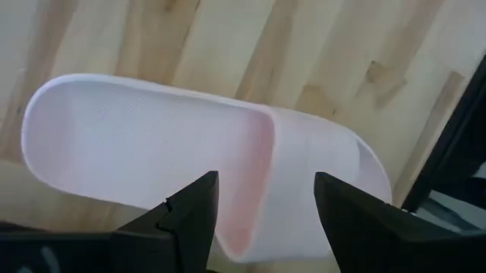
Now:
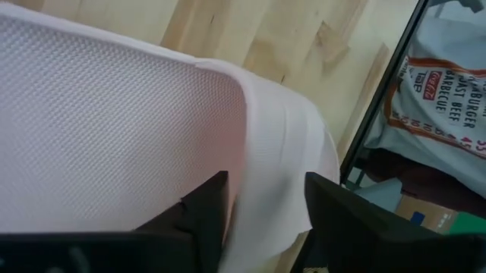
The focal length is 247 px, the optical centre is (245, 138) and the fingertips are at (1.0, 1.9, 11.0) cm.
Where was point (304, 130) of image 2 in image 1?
[332, 151]
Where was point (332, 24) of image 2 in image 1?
[383, 62]
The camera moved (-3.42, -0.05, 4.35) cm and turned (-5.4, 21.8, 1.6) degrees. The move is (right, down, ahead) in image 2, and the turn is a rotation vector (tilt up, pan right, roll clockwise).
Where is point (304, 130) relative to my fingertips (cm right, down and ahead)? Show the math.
In image 1: (332, 151)
Lens distortion: small
Corrected for the turn = (332, 151) rotated by (5.4, -21.8, -1.6) degrees = (235, 126)
Parallax in x = 235 - 304 = -69 px
Pixels from centre = 235 - 245 = -10 px
Depth = (focal length * move right - pixels from centre * move ahead) / parallax = (247 * (-3.42) - (-10) * 4.35) / (-69) = (-844.74 - (-43.5)) / (-69) = -801.24 / (-69) = 11.6 cm
Right of the camera = (x - centre x) * depth / focal length = (304 - 245) * 11.6 / 247 = 2.8 cm
Down from the camera = (y - centre y) * depth / focal length = (130 - 138) * 11.6 / 247 = -0.4 cm
Offset = (right, down, depth) - fingertips = (2.8, -0.4, 11.6) - (1.0, 1.9, 11.0) = (1.8, -2.3, 0.6) cm
Between the fingers? no
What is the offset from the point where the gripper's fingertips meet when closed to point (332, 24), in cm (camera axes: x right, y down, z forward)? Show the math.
In image 1: (383, 62)
Lens distortion: small
Corrected for the turn = (383, 62) rotated by (5.4, -21.8, -1.6) degrees = (277, 44)
Parallax in x = 277 - 332 = -55 px
Pixels from centre = 277 - 245 = 32 px
Depth = (focal length * move right - pixels from centre * move ahead) / parallax = (247 * (-3.42) - 32 * 4.35) / (-55) = (-844.74 - 139.2) / (-55) = -983.94 / (-55) = 17.9 cm
Right of the camera ~ 6.4 cm
Down from the camera ~ -8.4 cm
Offset = (right, down, depth) - fingertips = (6.4, -8.4, 17.9) - (1.0, 1.9, 11.0) = (5.4, -10.3, 6.9) cm
Between the fingers? no
